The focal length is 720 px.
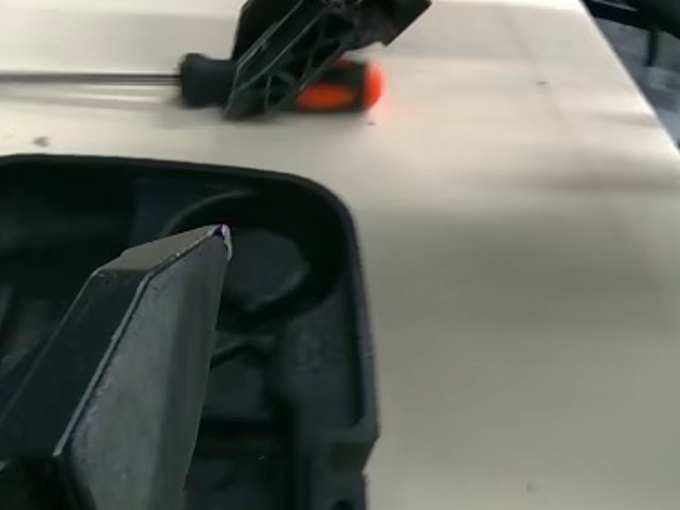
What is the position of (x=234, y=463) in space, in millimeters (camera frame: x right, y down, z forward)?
(-27, 54, 193)

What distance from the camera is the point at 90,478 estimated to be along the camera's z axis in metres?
0.06

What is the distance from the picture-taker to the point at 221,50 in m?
0.36

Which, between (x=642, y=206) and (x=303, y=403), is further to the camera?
(x=642, y=206)

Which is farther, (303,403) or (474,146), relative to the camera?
(474,146)

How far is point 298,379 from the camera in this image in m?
0.21

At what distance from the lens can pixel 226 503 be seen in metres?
0.19

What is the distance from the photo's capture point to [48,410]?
6.4 centimetres

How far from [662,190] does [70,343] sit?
28.5cm

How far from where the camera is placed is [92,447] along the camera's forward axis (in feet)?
0.21

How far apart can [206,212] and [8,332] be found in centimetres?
6.9

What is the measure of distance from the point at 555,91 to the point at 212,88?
16.6cm

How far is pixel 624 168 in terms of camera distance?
308 millimetres

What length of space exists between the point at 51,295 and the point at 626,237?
20.8 centimetres

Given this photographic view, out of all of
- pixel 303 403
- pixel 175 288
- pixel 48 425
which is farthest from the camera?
pixel 303 403

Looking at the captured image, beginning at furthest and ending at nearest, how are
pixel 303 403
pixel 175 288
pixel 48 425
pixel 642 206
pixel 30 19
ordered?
pixel 30 19
pixel 642 206
pixel 303 403
pixel 175 288
pixel 48 425

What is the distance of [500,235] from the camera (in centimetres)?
27.5

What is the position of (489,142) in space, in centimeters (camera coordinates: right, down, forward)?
(6.7, -5.0, 31.6)

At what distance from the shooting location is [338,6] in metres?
0.28

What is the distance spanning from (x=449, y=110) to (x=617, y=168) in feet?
0.27

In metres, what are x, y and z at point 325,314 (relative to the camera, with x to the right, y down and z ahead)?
(-0.004, 0.018, 0.224)

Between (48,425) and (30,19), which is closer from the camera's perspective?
(48,425)
